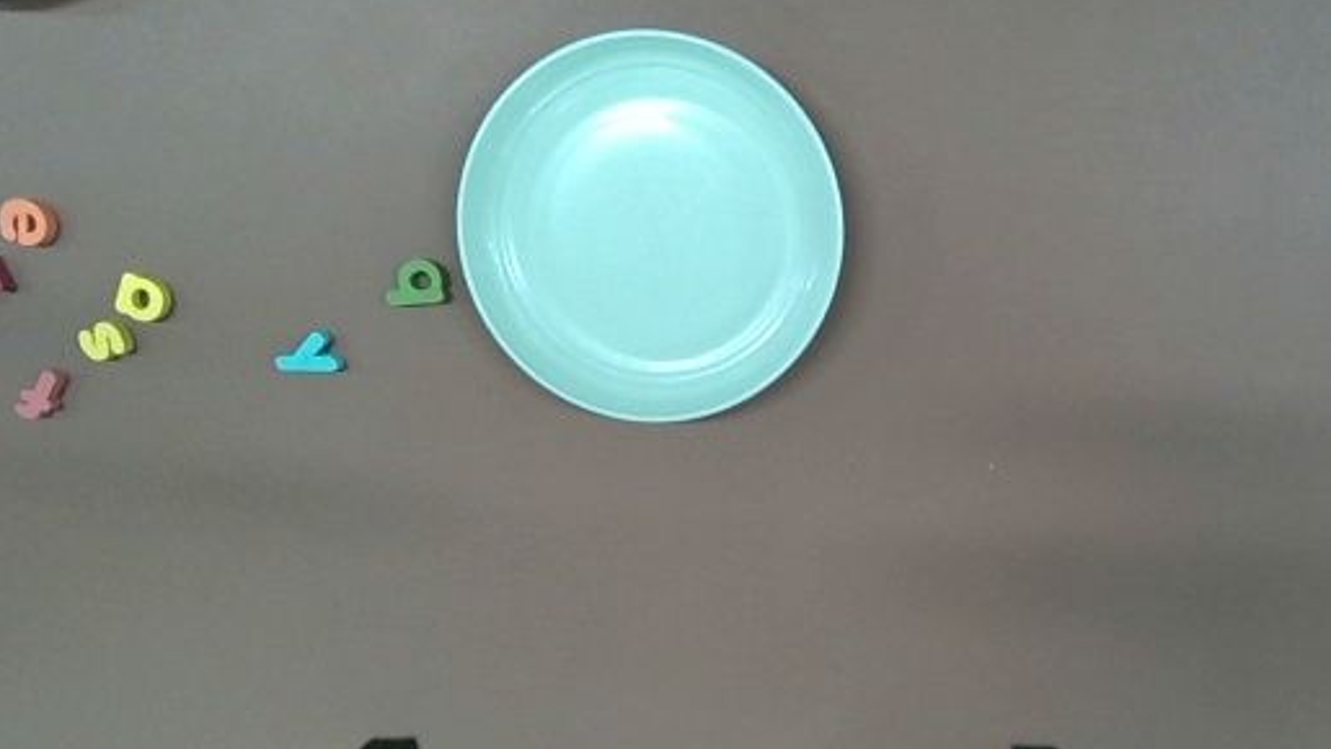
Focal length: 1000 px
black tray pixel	No black tray visible.
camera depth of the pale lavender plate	Not visible.
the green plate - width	7.9 inches.
